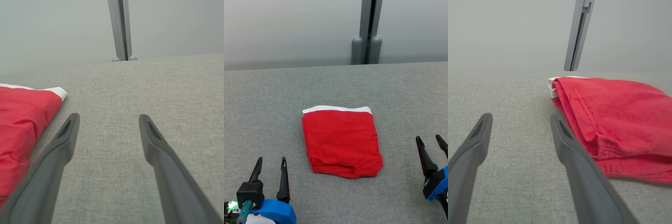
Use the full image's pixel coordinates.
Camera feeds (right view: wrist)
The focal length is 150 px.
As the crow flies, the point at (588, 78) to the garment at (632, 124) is 9.7 cm.
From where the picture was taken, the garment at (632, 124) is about 18.1 cm away.
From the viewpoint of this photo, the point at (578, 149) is 7.8 cm away.
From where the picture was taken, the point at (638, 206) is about 15.8 cm away.
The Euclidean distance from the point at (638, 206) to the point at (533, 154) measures 11.1 cm.
